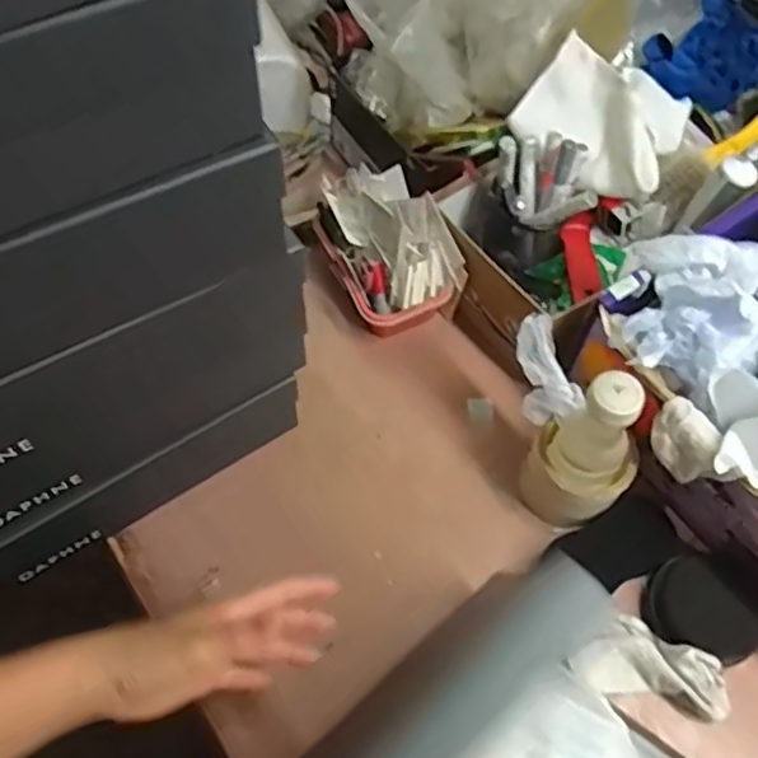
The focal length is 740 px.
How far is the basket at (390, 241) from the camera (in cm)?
78.1
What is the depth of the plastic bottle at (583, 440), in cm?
61.6
